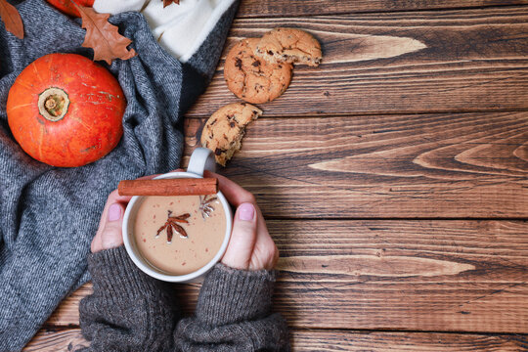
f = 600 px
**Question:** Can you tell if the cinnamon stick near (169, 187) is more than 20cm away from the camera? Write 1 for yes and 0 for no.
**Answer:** 1

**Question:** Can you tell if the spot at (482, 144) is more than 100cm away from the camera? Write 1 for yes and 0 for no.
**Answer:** 0

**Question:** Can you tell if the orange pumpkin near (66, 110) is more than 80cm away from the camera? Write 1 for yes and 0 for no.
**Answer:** 0

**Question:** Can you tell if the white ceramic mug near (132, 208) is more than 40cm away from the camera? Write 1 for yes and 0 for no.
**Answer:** 1

